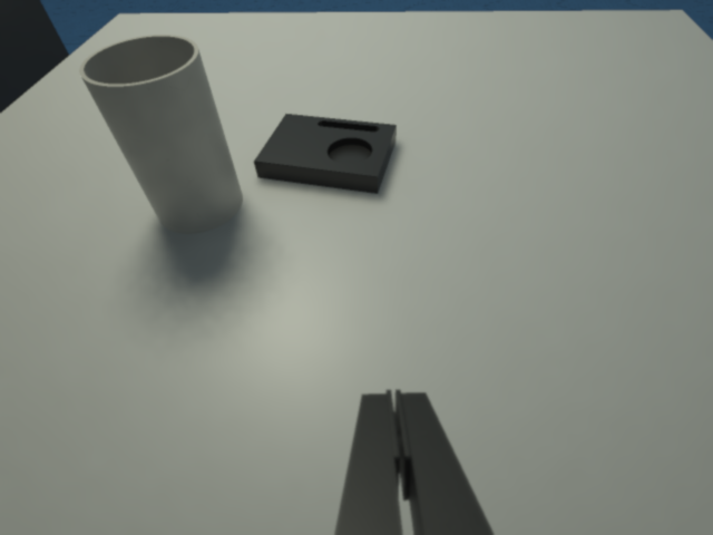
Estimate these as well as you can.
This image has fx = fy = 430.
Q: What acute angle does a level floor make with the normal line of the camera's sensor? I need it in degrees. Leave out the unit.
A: 49
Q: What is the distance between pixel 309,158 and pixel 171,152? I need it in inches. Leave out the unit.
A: 4.7
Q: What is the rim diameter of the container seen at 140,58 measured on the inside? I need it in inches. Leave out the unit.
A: 2.7
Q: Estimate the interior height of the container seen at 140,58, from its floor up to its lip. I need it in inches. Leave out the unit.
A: 4.7
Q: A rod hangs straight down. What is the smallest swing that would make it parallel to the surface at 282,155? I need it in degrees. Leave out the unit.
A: 90
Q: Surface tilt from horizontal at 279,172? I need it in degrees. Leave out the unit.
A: 90
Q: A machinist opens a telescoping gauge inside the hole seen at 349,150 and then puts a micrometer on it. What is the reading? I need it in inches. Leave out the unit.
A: 1.6
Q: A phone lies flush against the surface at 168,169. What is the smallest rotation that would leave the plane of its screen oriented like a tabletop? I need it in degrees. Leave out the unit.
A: 89
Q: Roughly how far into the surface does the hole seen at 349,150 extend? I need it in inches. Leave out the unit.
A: 0.3
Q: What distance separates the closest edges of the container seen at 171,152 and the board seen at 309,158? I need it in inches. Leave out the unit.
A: 0.8
